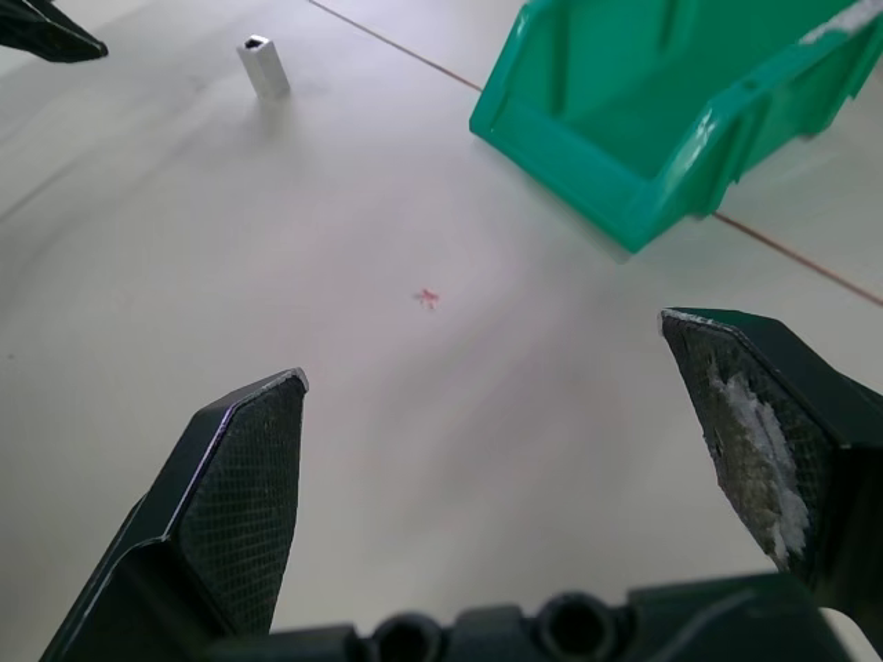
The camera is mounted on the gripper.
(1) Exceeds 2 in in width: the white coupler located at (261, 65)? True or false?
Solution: False.
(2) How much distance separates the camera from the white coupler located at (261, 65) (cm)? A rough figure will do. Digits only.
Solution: 35
